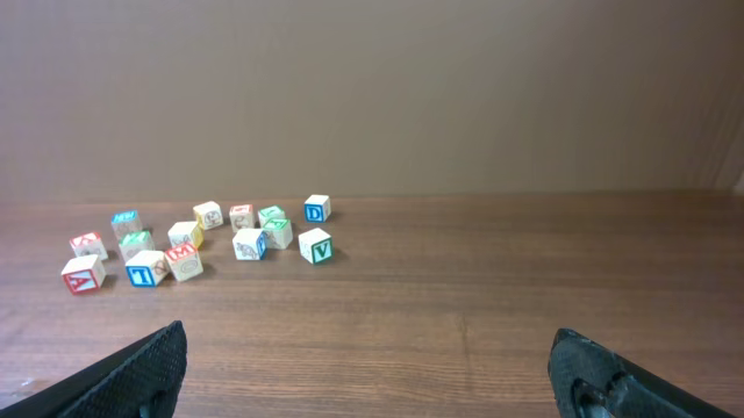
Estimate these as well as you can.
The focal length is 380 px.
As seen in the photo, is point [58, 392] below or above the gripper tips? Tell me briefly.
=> In the photo, point [58, 392] is below the gripper tips.
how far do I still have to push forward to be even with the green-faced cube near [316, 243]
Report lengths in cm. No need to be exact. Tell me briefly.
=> About 32 centimeters along the axis.
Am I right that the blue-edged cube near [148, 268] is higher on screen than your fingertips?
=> Yes.
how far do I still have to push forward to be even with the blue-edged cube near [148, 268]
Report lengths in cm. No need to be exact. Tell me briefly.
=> About 28 centimeters along the axis.
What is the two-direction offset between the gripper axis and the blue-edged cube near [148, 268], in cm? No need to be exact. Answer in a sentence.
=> The in-plane displacement from the gripper axis to the blue-edged cube near [148, 268] amounts to 25 centimeters to the left and 17 centimeters down.
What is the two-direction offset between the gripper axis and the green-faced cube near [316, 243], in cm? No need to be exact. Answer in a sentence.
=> The sideways and vertical offset from the gripper's axis to the green-faced cube near [316, 243] is 6 centimeters to the left and 15 centimeters down.
